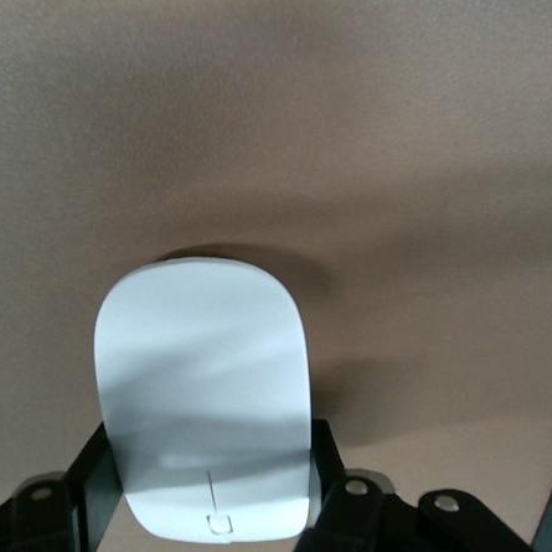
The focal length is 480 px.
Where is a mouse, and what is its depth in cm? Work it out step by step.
Location: (201, 350)
Opposite edges: (100, 405), (309, 394)
Span in pixels = sqrt((309 - 100)^2 + (405 - 394)^2) = 209 px
Real span: about 5.9 cm
Depth = focal length * real span / span in pixels = 480 * 5.9 / 209 = 13.6 cm
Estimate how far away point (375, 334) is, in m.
0.143
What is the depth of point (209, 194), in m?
0.125
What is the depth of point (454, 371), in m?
0.148
